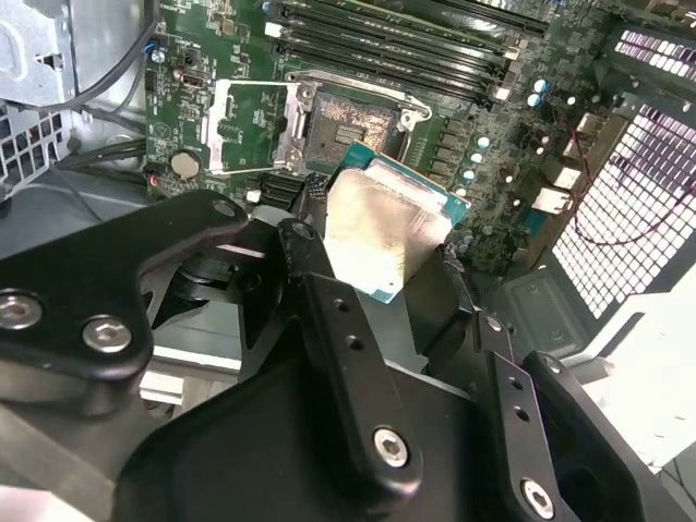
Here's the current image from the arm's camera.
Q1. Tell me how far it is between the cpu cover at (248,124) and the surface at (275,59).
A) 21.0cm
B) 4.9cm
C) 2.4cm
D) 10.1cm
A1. B)

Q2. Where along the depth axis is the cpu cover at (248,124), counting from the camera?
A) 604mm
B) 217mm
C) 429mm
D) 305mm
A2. D)

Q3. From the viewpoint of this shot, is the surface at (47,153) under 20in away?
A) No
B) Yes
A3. B)

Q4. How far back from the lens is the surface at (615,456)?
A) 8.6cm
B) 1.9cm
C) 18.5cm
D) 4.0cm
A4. A)

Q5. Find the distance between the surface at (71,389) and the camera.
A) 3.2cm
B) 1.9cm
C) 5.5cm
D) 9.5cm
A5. C)

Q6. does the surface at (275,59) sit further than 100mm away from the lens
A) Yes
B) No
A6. A)

